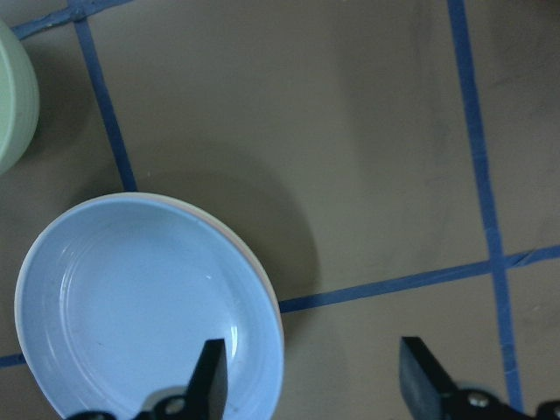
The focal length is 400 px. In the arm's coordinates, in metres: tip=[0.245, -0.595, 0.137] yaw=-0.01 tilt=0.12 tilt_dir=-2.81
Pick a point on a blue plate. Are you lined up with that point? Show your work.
Blue plate: at (135, 277)
Where the gripper would land: (320, 264)
Error right in the image ~ -0.138 m
Error up in the image ~ -0.009 m
Image right, in the arm's axes = (cos(yaw), sin(yaw)) = (cos(-0.01), sin(-0.01)) = (1.000, -0.010)
Image up, in the arm's axes = (-sin(yaw), cos(yaw)) = (0.010, 1.000)
Move = error right * image right + error up * image up = -0.138 * (1.000, -0.010) + (-0.009) * (0.010, 1.000) = (-0.138, -0.008) m
Goal = tip + move = (0.245, -0.595) + (-0.138, -0.008) = (0.107, -0.603) m
Distance to move = sqrt((-0.138)**2 + (-0.008)**2) = 0.138 m
Lined up (within 0.02 m)? 0.138 >= 0.02, so no
